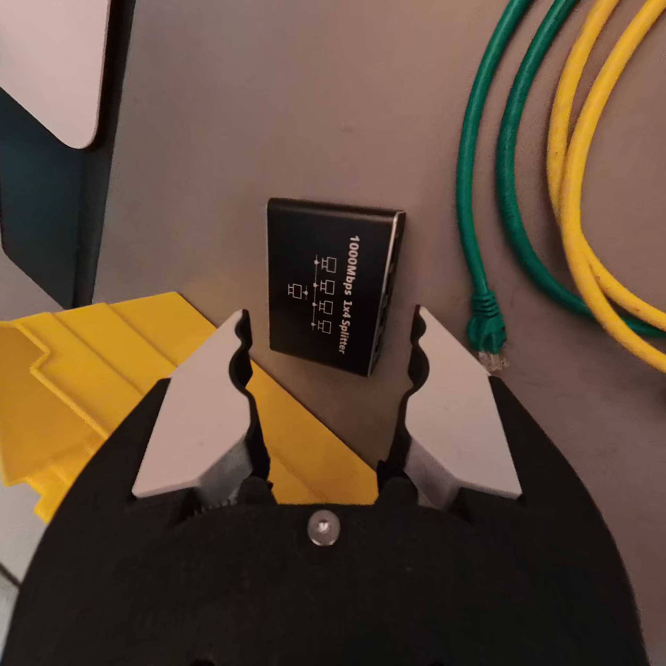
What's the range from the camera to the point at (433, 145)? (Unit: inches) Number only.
5
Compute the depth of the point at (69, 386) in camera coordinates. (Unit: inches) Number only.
5
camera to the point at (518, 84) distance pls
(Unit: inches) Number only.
4
